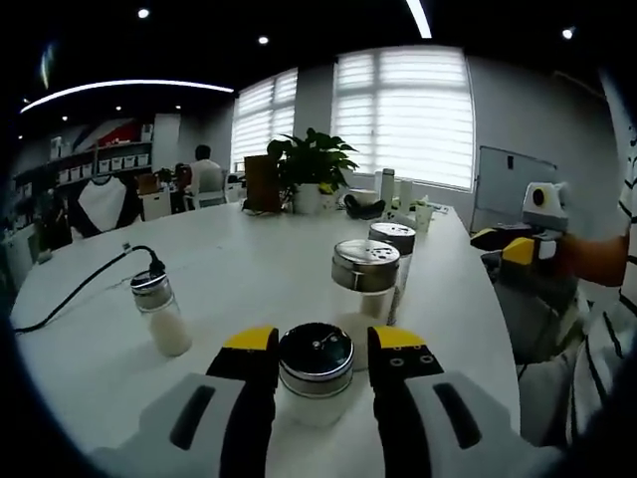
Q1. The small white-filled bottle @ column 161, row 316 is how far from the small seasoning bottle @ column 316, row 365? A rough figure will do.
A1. 16 centimeters

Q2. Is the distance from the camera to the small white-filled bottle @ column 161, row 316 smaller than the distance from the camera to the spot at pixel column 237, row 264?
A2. yes

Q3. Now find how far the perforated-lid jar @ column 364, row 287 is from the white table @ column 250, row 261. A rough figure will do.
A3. 32 centimeters

